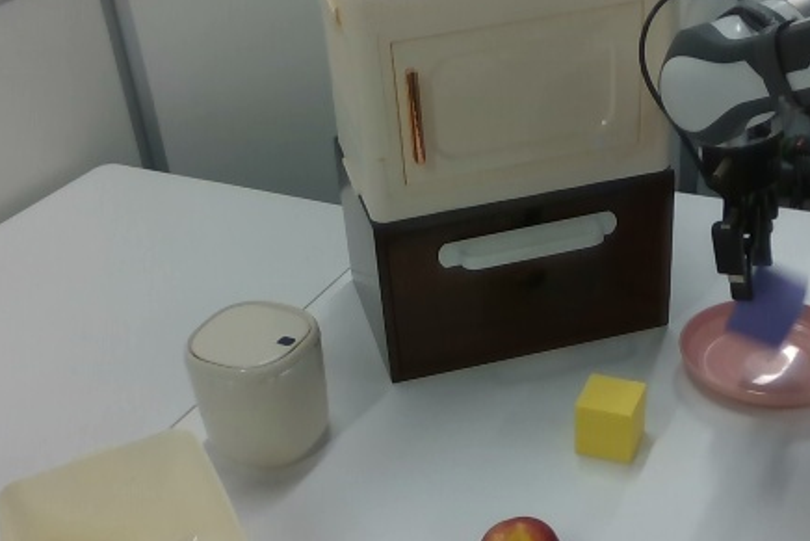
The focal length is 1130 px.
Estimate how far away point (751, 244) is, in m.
1.147
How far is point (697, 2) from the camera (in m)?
1.036
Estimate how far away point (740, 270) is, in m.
1.136
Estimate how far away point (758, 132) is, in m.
1.082
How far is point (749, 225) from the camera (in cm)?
114.8
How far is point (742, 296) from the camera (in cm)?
117.5
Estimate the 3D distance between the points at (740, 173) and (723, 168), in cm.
1.7
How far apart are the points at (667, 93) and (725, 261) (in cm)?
24.1
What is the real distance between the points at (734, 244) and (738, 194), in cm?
5.0
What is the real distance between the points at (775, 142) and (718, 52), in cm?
21.8
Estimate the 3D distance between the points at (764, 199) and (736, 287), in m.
0.094
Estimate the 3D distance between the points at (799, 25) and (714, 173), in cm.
28.7
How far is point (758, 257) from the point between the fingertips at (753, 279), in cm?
3.4
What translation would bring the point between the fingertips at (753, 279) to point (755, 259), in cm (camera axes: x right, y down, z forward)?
0.9, -2.3, 2.4
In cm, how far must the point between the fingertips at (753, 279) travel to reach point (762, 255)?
3.5
